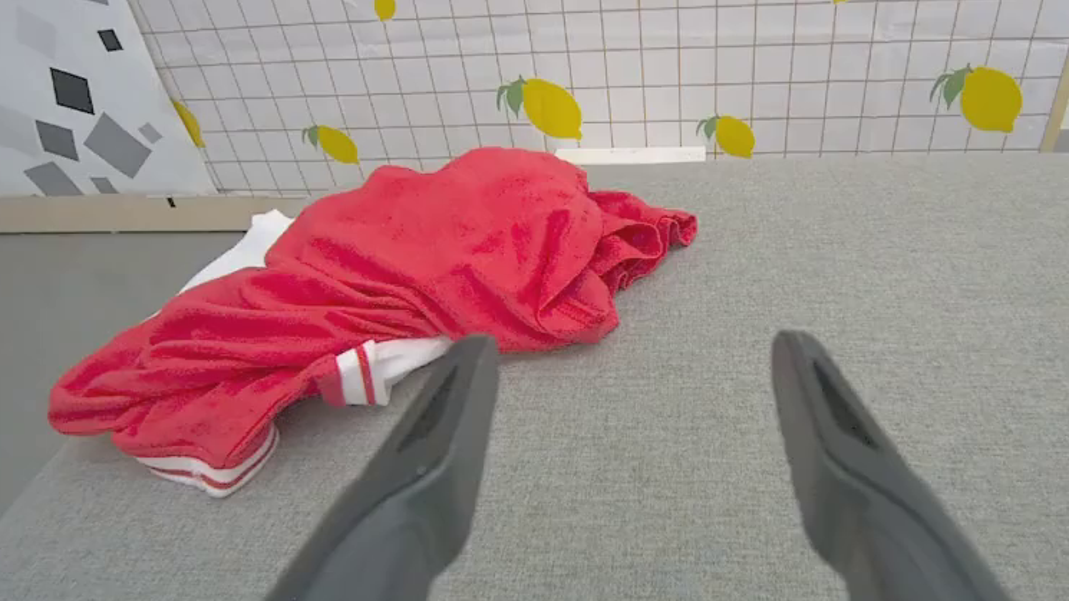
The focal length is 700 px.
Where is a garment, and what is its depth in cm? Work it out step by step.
Pixel: (408, 268)
Opposite edges: (59, 431), (629, 195)
Apparent size = sqrt((629 - 59)**2 + (431 - 195)**2) = 617 px
Real size ~ 28.9 cm
Distance from the camera = focal length * real size / apparent size = 700 * 28.9 / 617 = 32.8 cm
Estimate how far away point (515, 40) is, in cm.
91.5
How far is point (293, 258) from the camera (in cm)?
32.2
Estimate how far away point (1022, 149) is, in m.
0.929
